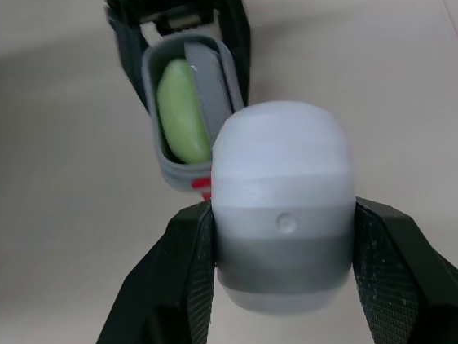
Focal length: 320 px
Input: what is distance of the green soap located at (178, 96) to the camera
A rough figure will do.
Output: 0.12 m from the camera.
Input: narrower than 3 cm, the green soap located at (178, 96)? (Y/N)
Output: Y
